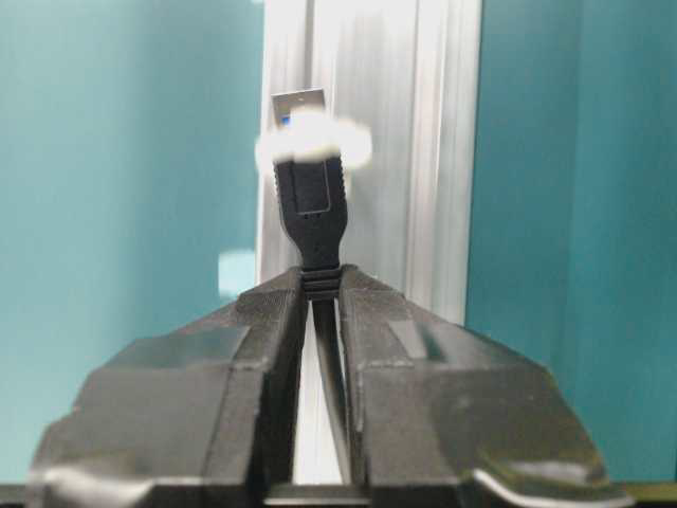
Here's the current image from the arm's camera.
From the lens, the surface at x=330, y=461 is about 197 millimeters away.
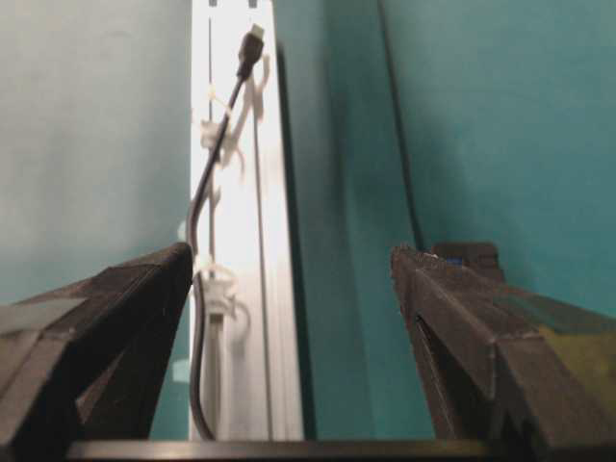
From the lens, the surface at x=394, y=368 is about 379 millimeters away.
